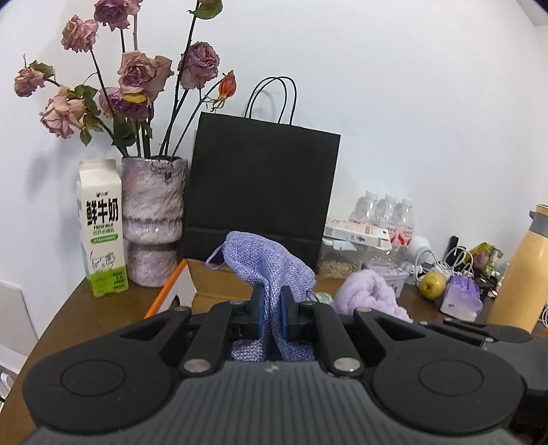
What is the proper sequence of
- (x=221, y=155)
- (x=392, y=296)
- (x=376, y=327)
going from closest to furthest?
(x=376, y=327) < (x=392, y=296) < (x=221, y=155)

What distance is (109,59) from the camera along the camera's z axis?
1.278ft

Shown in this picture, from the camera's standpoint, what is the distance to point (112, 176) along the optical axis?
0.36 m

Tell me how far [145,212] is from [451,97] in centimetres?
87.8

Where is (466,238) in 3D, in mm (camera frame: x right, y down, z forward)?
(724, 38, 750)

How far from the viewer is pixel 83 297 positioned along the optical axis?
355 millimetres

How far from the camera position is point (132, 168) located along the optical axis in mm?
370

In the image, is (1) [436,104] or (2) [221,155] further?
(1) [436,104]

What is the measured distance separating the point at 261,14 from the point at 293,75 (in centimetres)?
17.7

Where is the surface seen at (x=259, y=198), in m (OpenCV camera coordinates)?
(-0.023, -0.052, 0.443)

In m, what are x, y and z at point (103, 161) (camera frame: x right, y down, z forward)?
(-0.287, -0.114, 0.356)

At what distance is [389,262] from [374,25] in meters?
0.64

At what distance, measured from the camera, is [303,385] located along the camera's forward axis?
0.169 feet

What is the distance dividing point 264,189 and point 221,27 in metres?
0.39

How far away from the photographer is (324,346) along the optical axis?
68mm

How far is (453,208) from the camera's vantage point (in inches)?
27.31

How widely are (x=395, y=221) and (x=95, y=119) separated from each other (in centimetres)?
70.0

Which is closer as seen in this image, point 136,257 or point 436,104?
point 136,257

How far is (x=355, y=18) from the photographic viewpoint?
1.521 feet

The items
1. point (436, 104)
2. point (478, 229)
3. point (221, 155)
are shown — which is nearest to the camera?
point (221, 155)

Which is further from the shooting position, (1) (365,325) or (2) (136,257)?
(2) (136,257)

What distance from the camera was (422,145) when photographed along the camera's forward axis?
603 mm

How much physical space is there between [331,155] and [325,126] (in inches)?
5.87
